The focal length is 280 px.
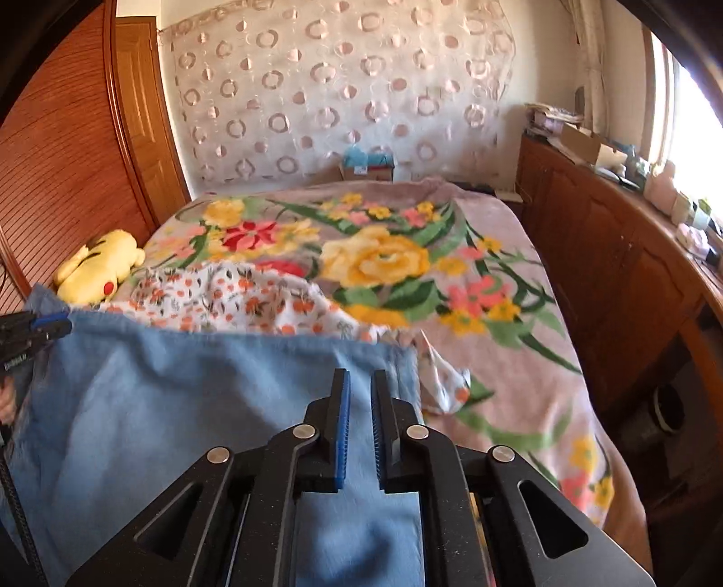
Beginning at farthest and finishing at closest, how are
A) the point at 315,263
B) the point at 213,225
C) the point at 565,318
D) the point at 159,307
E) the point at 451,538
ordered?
1. the point at 565,318
2. the point at 213,225
3. the point at 315,263
4. the point at 159,307
5. the point at 451,538

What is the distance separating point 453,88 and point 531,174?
2.296 ft

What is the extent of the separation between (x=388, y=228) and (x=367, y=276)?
0.808 feet

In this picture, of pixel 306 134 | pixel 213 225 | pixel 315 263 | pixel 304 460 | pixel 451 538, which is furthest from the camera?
pixel 306 134

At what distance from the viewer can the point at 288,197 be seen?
41.58 inches

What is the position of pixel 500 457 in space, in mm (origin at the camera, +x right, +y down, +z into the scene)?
(38, 39, 60)

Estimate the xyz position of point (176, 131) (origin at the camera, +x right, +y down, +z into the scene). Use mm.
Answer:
(-1337, -1296, 1402)

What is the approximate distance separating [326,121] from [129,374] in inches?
68.79

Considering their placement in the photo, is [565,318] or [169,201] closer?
[565,318]

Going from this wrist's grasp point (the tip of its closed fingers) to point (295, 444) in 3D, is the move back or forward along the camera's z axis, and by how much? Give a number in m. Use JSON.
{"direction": "back", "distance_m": 0.058}

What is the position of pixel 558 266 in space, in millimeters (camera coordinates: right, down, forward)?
(1034, -221, 1176)

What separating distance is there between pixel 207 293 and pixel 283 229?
0.370 metres

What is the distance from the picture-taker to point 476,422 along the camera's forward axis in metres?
0.411

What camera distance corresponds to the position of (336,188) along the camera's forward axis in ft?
3.467

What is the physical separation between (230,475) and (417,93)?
1.813m

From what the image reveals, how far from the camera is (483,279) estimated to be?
0.670 m

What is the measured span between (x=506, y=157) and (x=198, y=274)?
181.8 cm

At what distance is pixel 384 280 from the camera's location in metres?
0.670

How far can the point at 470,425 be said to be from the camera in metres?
0.409

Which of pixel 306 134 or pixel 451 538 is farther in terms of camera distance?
pixel 306 134

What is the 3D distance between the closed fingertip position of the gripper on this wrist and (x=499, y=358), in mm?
469

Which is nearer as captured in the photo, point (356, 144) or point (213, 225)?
point (213, 225)

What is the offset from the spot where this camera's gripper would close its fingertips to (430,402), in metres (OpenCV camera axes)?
(0.119, 0.122, 0.313)

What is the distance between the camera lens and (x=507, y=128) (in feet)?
4.270

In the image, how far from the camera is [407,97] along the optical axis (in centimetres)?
128.9

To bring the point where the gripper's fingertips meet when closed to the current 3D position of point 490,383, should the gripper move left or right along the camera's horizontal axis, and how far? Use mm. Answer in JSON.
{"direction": "right", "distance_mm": 240}

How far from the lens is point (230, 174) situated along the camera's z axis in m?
1.691
